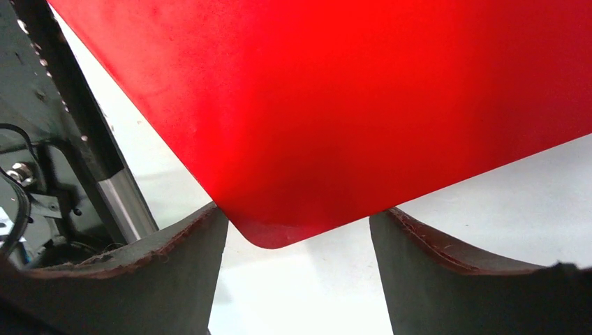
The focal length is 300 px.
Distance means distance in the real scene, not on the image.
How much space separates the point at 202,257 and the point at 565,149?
20.9cm

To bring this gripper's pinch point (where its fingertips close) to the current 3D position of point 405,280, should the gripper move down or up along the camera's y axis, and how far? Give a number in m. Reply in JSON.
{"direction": "down", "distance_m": 0.019}

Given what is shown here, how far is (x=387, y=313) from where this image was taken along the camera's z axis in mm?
245

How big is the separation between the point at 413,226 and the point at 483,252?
2.5 cm

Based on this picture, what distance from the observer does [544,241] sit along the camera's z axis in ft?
0.669

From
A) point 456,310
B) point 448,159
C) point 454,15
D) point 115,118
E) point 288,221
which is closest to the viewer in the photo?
point 456,310

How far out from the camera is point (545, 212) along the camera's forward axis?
0.637 ft

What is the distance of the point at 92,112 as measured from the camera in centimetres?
19.2

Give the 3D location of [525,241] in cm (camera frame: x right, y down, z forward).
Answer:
(15.6, 5.1, 20.5)

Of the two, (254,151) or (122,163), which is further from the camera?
(122,163)

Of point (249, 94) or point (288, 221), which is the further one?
point (288, 221)

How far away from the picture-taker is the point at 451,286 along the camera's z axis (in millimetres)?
68

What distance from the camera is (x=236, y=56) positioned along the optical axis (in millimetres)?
101

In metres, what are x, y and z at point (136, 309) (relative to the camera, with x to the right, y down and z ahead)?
(-0.037, 0.032, 0.068)

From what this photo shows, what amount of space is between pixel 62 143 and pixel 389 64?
0.683 ft

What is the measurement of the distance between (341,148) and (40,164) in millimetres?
205

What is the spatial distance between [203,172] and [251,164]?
0.021 metres

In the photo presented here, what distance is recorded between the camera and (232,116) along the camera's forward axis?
0.367ft

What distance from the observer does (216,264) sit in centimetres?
13.0

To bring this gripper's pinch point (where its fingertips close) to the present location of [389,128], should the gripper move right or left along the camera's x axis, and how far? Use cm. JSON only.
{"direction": "right", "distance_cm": 3.3}

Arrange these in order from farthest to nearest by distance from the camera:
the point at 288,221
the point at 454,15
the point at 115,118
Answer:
the point at 115,118 > the point at 288,221 > the point at 454,15

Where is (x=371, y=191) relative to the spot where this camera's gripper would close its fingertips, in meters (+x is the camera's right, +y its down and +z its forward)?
(0.030, -0.008, -0.028)

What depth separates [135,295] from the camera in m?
0.067

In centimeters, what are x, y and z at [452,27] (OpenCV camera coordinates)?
(4.7, -4.3, 9.2)

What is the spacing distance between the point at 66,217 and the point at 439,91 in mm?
250

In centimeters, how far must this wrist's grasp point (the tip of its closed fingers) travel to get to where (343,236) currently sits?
8.0

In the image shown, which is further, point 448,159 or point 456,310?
point 448,159
